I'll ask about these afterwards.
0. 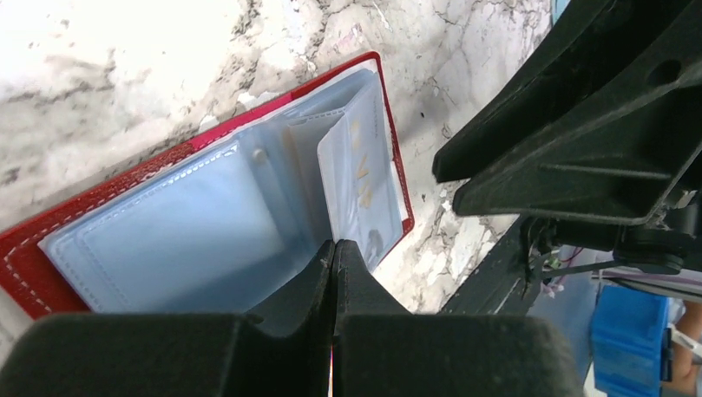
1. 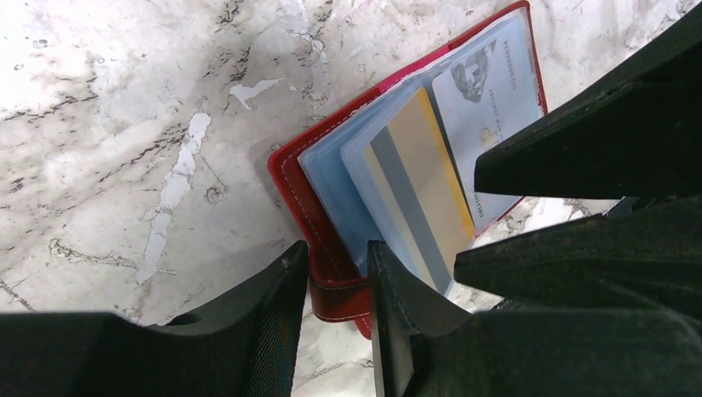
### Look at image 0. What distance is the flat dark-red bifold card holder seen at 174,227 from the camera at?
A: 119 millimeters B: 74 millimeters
A

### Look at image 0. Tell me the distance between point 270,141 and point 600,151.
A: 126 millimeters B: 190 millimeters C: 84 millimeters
A

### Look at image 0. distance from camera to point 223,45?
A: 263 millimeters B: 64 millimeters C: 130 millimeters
C

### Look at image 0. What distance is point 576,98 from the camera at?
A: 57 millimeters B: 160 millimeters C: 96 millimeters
B

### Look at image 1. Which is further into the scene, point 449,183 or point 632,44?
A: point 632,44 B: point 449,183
A

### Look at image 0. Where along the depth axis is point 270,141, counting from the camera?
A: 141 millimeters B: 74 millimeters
A

